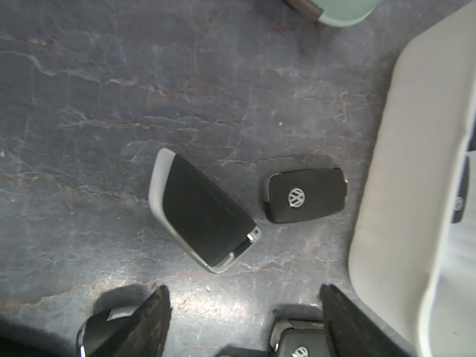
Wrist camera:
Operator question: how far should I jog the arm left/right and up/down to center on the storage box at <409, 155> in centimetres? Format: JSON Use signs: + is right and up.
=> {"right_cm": 10.3, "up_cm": 4.5}
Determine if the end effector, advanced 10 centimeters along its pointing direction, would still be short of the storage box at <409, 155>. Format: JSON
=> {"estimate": false}
